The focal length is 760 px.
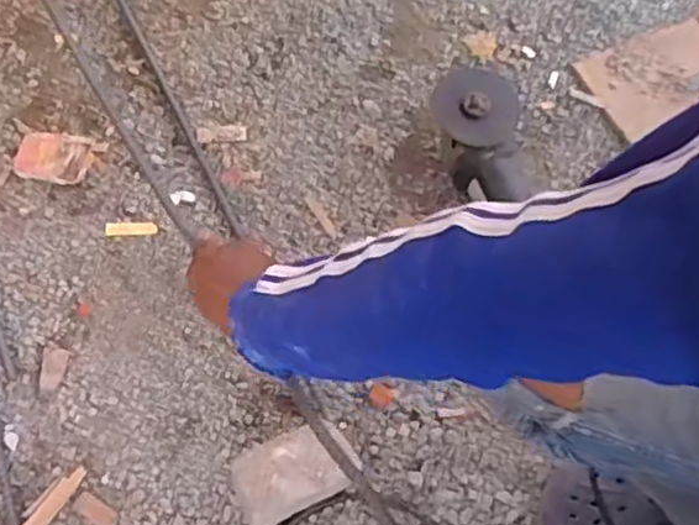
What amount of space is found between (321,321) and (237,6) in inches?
25.79

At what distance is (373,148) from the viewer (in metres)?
0.94

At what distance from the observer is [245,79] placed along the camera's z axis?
965mm

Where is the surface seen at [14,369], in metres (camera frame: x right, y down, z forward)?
(-0.353, 0.113, 0.784)

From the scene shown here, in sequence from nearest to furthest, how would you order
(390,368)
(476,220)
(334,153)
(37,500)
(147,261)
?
(476,220)
(390,368)
(37,500)
(147,261)
(334,153)

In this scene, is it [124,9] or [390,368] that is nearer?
[390,368]

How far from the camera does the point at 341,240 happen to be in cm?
88.6

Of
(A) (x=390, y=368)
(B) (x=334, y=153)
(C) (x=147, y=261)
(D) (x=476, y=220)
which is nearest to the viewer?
(D) (x=476, y=220)

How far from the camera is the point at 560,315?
1.047ft

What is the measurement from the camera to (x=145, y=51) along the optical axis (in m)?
0.96

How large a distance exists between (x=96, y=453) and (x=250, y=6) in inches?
23.88

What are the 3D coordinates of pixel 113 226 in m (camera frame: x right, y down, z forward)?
(-0.275, -0.042, 0.864)

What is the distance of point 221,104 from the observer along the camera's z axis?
947 millimetres

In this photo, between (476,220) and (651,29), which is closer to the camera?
(476,220)

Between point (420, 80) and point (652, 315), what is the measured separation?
2.477ft

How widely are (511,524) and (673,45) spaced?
65.8 centimetres

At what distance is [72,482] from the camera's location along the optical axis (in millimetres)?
743

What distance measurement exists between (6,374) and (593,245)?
2.201ft

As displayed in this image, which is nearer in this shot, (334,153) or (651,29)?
(334,153)

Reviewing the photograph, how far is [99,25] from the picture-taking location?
3.193 ft

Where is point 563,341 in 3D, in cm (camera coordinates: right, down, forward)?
(8.9, 3.3, 32.9)

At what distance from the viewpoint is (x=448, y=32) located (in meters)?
1.03

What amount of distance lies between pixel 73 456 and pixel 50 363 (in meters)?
0.10
